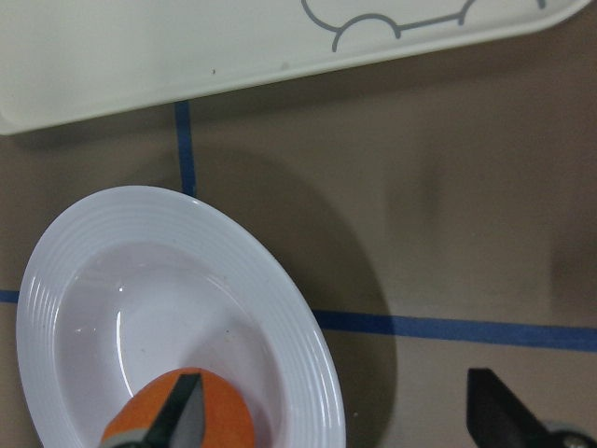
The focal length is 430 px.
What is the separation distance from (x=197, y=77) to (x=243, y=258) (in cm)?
10.5

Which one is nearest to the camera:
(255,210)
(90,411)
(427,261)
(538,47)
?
(538,47)

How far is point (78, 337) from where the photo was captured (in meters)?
0.274

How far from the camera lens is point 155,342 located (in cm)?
26.4

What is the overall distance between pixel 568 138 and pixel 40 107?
0.305 metres

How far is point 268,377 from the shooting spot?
0.744 ft

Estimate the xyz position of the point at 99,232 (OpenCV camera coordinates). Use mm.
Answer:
(-112, 5, 241)

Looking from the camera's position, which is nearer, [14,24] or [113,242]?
[113,242]

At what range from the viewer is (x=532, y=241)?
179mm

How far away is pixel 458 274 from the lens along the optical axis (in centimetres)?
19.3

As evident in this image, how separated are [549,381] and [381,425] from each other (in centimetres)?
8.1

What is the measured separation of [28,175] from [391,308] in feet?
0.874

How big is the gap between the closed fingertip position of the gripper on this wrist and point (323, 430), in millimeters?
51

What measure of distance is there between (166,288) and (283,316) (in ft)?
0.289

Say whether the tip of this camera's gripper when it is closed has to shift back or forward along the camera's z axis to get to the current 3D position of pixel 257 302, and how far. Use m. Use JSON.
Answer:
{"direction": "forward", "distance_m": 0.042}

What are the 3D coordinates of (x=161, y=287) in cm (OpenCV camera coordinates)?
(-8.0, 3.6, 25.0)

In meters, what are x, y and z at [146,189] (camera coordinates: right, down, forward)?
(-0.077, -0.018, 0.218)

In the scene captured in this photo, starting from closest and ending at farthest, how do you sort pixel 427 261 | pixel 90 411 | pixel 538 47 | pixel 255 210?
1. pixel 538 47
2. pixel 427 261
3. pixel 255 210
4. pixel 90 411

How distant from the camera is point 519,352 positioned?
7.32 inches

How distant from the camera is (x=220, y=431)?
206mm

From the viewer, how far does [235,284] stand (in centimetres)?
20.7

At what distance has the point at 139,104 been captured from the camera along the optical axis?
0.252 meters

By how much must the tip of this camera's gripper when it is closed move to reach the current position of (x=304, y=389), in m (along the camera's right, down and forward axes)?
(-0.010, 0.018, 0.038)

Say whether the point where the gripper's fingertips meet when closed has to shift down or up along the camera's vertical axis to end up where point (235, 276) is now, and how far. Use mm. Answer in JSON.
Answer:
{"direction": "up", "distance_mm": 33}

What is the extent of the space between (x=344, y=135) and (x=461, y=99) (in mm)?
53

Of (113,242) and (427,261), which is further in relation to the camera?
(113,242)

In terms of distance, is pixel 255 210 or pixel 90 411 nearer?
pixel 255 210
